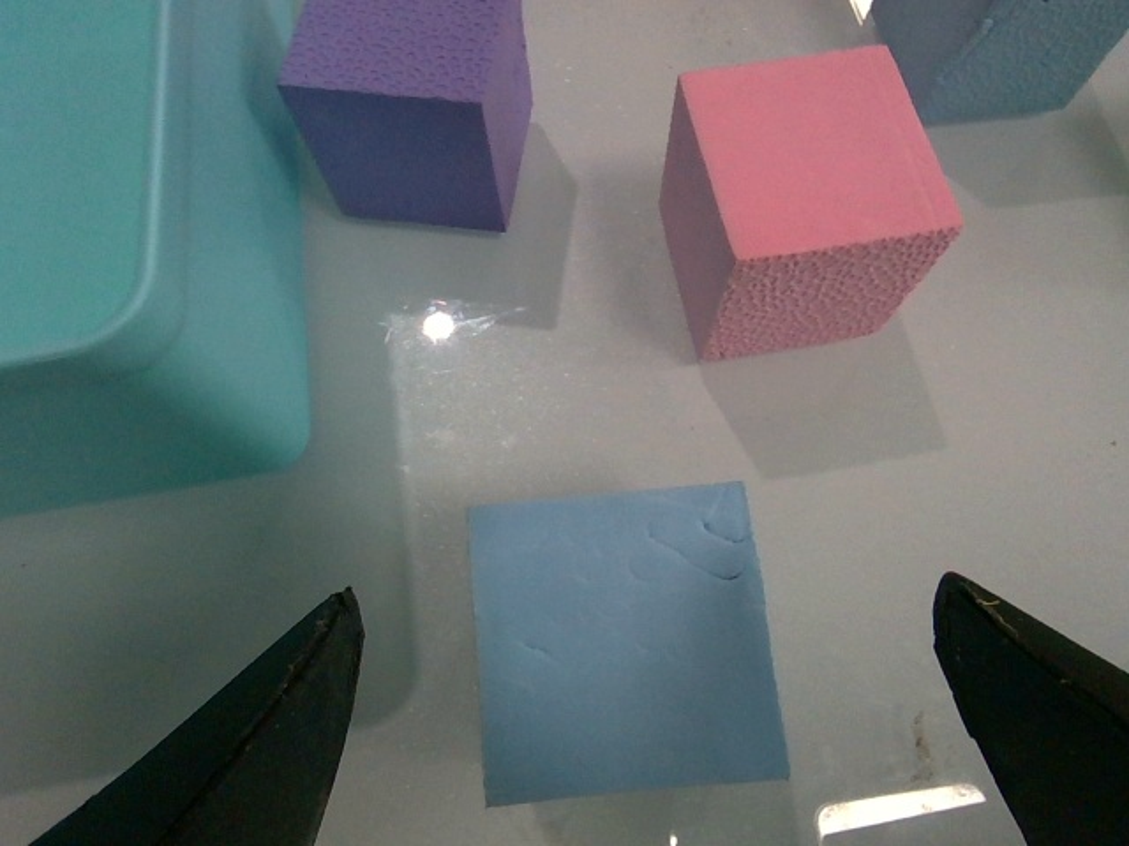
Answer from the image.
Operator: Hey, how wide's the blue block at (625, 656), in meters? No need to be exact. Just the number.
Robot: 0.06
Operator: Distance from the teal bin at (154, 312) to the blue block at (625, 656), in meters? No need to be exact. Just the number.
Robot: 0.11
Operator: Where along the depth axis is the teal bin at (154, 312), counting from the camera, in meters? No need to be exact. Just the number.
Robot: 0.13
